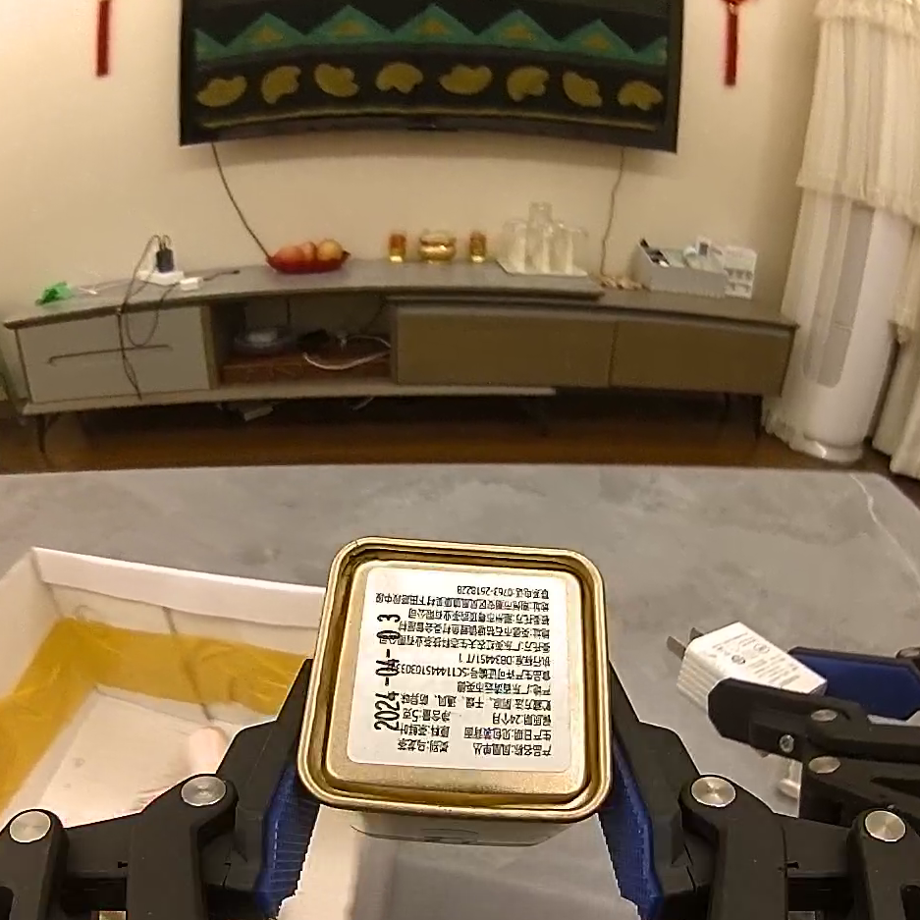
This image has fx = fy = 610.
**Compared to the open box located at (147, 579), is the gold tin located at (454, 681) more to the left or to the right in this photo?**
right

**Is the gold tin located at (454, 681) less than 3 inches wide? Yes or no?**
Yes.

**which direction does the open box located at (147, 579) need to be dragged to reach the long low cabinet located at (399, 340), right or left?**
right

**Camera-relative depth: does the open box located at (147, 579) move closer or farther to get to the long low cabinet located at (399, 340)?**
farther

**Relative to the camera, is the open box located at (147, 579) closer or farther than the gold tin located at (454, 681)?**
farther

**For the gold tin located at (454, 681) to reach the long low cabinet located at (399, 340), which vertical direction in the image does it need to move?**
up

